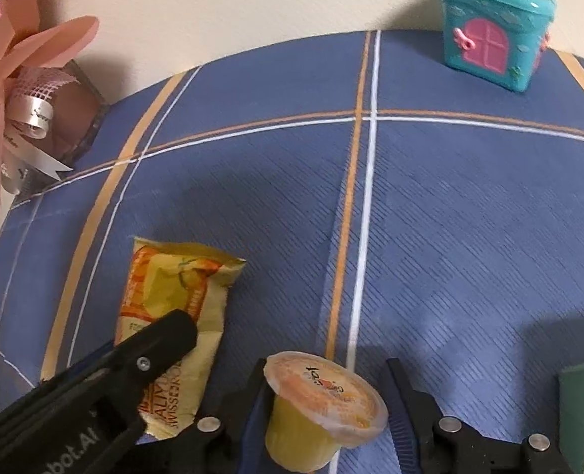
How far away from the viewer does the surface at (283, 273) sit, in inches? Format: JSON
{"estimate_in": 5.9}
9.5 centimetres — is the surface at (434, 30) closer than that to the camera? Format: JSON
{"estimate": false}
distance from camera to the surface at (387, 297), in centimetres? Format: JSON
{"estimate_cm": 12.8}
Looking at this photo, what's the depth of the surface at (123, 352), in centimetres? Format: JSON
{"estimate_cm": 9.1}
